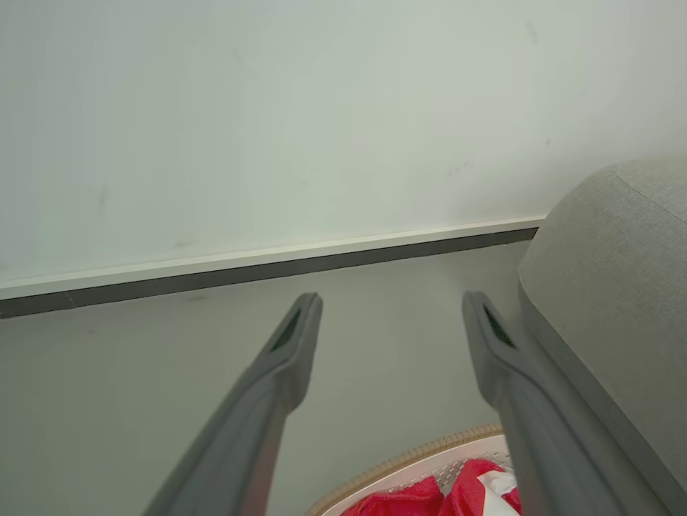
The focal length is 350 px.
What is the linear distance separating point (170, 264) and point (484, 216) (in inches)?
24.28

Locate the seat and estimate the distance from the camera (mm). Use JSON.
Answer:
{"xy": [678, 287], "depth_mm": 324}

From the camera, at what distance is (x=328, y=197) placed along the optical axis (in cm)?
61.1

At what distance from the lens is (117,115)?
0.46 m

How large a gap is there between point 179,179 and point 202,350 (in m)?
0.26

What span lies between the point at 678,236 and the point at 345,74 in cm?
45.5

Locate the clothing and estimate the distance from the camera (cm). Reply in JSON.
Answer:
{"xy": [428, 497], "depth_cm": 34.0}

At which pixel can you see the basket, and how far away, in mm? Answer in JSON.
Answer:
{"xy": [398, 462], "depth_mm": 319}

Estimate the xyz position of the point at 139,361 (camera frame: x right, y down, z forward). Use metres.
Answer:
(-0.305, 0.157, 0.553)

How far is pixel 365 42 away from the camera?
470 mm

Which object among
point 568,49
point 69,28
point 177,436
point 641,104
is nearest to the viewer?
point 69,28

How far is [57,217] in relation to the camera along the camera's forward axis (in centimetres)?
51.8

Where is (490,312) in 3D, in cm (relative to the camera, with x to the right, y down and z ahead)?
(3.9, 1.5, 8.9)

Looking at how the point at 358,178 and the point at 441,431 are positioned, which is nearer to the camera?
the point at 441,431

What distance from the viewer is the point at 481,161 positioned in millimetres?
643

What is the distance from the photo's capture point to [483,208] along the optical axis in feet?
2.38

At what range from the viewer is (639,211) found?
373 mm

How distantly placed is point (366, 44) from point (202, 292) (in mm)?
484

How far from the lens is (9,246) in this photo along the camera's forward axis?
1.725 feet

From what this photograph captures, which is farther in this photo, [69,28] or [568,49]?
[568,49]
